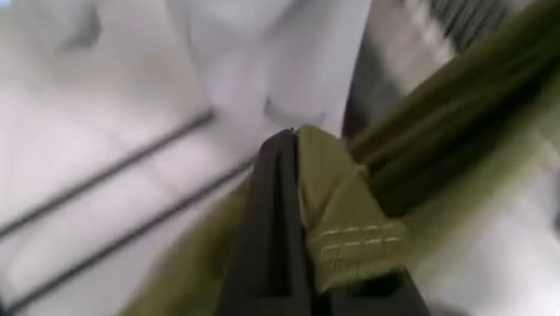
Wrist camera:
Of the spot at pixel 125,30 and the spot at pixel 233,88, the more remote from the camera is the spot at pixel 125,30.
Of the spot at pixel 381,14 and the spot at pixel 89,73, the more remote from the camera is the spot at pixel 89,73.
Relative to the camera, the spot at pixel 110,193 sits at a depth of 963 mm.
